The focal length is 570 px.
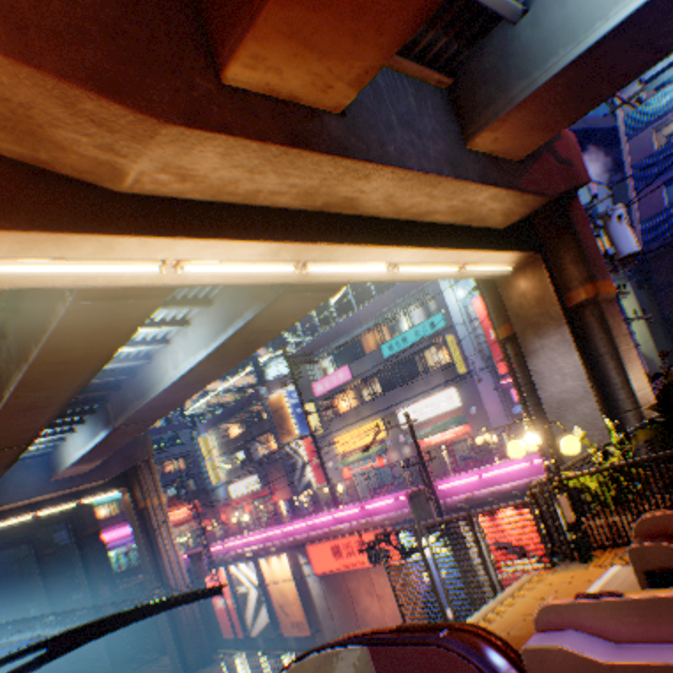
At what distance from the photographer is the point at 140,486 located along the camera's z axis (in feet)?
123

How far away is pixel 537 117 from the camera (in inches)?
441

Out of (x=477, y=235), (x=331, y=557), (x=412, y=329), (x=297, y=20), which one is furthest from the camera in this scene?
(x=412, y=329)

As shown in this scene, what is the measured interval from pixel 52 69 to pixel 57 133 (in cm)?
80

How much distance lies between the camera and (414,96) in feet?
35.6

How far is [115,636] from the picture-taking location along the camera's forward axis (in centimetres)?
4512

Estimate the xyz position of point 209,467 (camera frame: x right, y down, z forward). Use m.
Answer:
(-13.49, 14.41, 61.56)

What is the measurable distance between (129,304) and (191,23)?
7.27 m

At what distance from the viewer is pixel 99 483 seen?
36.2 metres

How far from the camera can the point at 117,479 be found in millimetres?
37569

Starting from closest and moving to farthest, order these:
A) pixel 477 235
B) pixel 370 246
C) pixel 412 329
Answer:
pixel 370 246 → pixel 477 235 → pixel 412 329

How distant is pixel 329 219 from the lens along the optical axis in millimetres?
10336

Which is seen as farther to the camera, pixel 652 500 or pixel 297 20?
pixel 652 500

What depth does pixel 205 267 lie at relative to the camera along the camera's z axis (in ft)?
30.2

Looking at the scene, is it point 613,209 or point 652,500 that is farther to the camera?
point 613,209

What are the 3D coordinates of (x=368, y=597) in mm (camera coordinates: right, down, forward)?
(1529, 12377, 25414)

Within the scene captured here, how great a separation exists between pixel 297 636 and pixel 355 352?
62.2ft

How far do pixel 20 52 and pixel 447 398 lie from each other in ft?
102

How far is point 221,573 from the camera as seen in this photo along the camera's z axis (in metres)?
34.1

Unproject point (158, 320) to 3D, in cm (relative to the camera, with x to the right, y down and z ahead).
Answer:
(-577, -39, 1952)

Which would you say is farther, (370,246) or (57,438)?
(57,438)

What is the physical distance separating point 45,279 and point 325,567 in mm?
22989

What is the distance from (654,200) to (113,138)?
2541 cm
